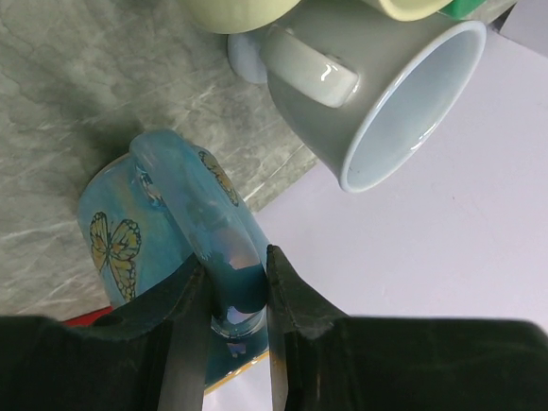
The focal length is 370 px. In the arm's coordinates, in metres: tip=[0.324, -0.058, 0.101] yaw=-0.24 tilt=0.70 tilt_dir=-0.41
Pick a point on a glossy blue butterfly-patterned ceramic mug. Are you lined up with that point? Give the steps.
Glossy blue butterfly-patterned ceramic mug: pixel (133, 219)
Spot straight below the gripper: (128, 127)
Gap right in the picture ≈ -0.025 m
Gap up in the picture ≈ -0.004 m
Picture right, in the arm's axes = (cos(yaw), sin(yaw)) = (cos(-0.24), sin(-0.24)) = (0.971, -0.238)
Picture up, in the arm's axes = (-sin(yaw), cos(yaw)) = (0.238, 0.971)
Move = gap right × picture right + gap up × picture up = -0.025 × (0.971, -0.238) + (-0.004) × (0.238, 0.971) = (-0.025, 0.002) m
New position = tip + move = (0.324, -0.058) + (-0.025, 0.002) = (0.299, -0.056) m
Distance to move = √((-0.025)² + 0.002²) = 0.025 m
Lined up (within 0.02 m)? 0.025 ≥ 0.02, so no
